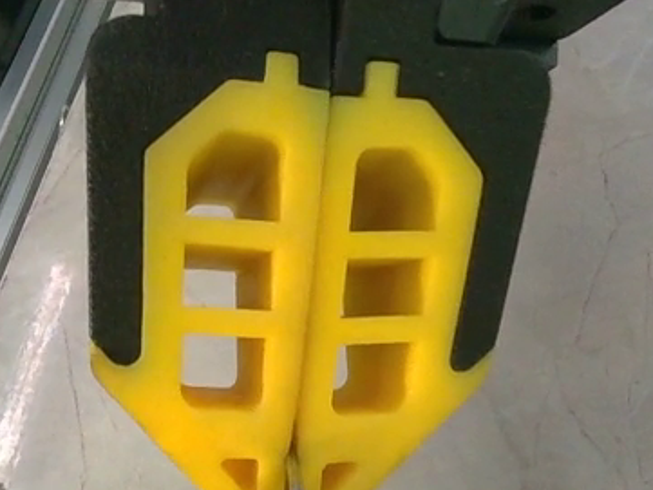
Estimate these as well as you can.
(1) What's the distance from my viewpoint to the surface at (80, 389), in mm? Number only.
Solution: 242
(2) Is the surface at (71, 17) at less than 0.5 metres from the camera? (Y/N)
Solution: Y
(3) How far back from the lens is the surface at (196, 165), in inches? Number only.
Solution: 3.2
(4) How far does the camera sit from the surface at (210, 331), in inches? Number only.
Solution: 3.3
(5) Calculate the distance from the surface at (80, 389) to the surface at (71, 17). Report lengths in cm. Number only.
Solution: 17.9
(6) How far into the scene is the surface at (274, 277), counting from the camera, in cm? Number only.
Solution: 8.4
